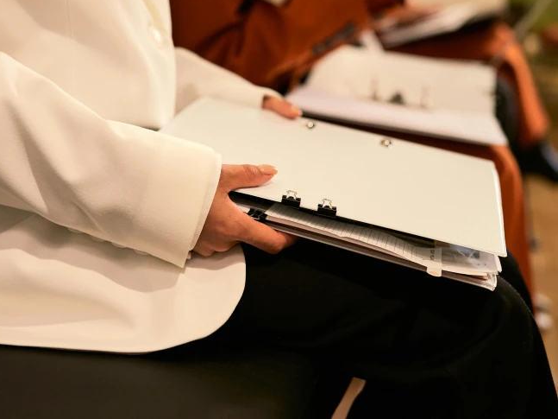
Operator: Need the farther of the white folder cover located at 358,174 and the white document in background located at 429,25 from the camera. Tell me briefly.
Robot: The white document in background, by depth.
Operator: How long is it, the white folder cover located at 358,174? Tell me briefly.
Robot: Somewhere around 11.2 inches.
